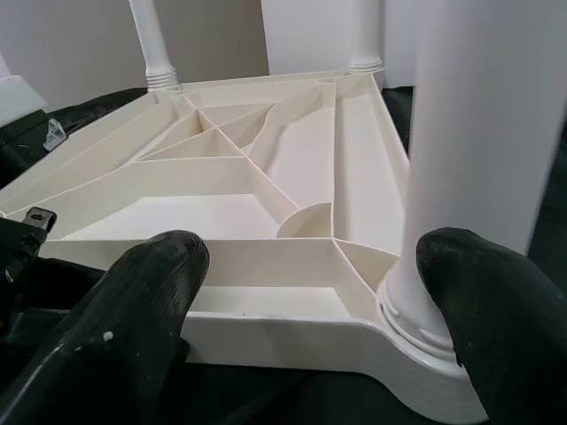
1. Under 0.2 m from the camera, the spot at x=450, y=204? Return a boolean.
true
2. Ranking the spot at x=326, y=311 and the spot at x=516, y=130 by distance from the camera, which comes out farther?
the spot at x=326, y=311
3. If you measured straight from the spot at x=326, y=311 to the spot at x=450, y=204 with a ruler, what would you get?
0.087 m
